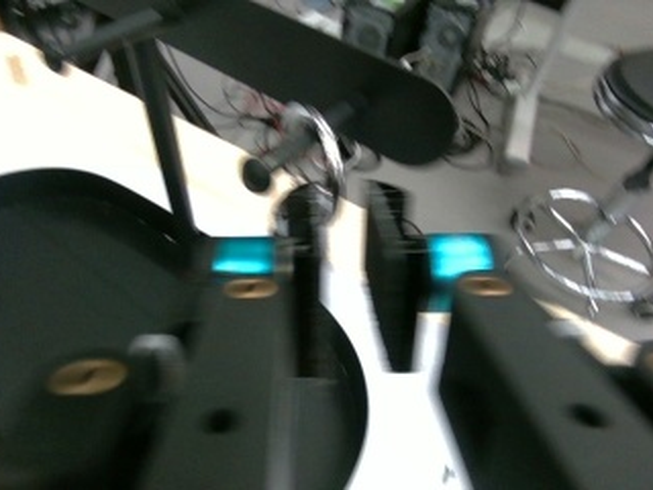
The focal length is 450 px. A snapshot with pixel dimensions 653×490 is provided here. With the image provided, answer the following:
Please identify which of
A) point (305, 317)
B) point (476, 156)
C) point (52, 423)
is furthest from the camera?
point (476, 156)

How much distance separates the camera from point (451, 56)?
55.74 inches

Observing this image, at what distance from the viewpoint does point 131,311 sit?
0.846 feet

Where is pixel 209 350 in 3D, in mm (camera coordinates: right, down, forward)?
(-17, 15, 63)

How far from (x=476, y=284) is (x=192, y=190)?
0.971 feet

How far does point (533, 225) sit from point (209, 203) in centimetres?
108.4

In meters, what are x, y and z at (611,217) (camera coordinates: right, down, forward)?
(0.615, -0.060, 0.986)

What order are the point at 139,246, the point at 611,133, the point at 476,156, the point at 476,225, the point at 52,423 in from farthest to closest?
1. the point at 611,133
2. the point at 476,156
3. the point at 476,225
4. the point at 139,246
5. the point at 52,423

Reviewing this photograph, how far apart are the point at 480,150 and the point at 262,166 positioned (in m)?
1.339

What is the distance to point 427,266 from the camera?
85 millimetres

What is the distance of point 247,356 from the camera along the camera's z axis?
0.062 meters

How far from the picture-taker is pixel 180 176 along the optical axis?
0.220m

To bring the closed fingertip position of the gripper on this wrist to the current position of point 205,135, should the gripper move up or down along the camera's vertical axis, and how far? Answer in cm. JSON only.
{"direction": "up", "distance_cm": 10.3}

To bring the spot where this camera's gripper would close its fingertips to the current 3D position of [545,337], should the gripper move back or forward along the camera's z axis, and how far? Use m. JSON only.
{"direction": "back", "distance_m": 0.050}

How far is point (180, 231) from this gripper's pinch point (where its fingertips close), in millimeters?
163

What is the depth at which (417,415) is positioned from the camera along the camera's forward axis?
9.51 inches

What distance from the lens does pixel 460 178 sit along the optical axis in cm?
134.7

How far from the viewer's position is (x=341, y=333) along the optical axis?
0.231 m

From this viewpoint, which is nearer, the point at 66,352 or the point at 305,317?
the point at 305,317

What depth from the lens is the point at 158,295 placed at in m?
0.266

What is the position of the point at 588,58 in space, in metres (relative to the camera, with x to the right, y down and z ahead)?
(0.992, -0.709, 1.718)

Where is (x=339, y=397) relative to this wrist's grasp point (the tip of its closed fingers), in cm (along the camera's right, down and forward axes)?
(0.3, 7.3, 12.0)

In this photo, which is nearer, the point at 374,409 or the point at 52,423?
the point at 52,423

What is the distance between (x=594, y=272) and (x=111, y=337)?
1208 mm

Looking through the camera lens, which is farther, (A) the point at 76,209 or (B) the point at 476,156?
(B) the point at 476,156

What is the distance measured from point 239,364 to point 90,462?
0.067 feet

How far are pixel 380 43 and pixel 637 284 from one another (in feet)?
3.081
